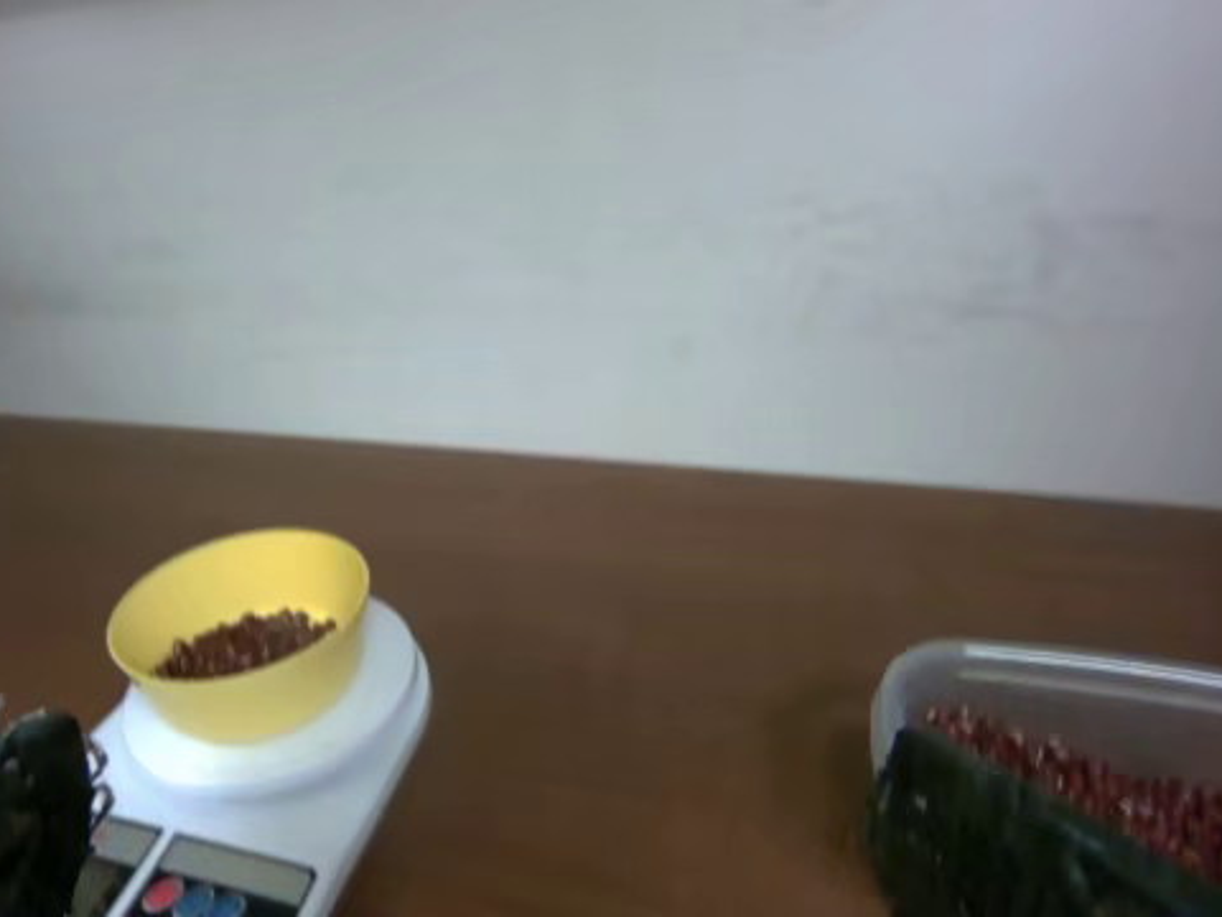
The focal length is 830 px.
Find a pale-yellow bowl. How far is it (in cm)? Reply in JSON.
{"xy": [258, 571], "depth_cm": 43.4}
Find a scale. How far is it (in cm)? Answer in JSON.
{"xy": [230, 839], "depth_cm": 33.6}
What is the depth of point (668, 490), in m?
0.62
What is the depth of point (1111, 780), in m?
0.31
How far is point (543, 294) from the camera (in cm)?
63.1
